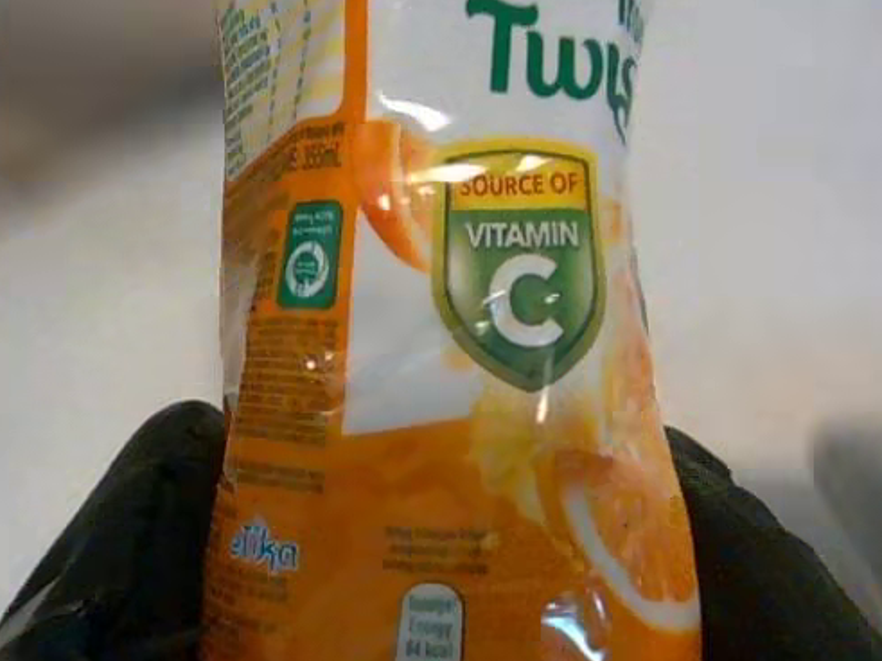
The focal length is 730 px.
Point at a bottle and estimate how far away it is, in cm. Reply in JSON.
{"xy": [455, 616], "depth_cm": 6.0}
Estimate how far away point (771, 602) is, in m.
0.061
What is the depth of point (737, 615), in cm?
6.4
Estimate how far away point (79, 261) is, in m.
0.206
